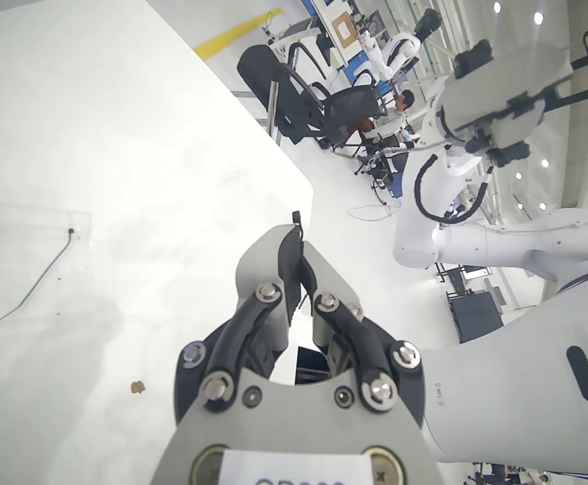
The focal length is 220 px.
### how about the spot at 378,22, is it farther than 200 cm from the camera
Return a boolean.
true

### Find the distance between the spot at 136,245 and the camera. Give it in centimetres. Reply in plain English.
The spot at 136,245 lies at roughly 25.1 cm from the camera.

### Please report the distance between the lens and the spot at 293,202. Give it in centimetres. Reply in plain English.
The estimated depth of the spot at 293,202 from the camera is 56.8 cm.

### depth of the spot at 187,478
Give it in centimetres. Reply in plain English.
The range from the camera to the spot at 187,478 is 4.6 cm.

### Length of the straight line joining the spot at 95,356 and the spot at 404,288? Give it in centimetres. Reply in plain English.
The segment joining the spot at 95,356 and the spot at 404,288 has a length of 375.5 cm.

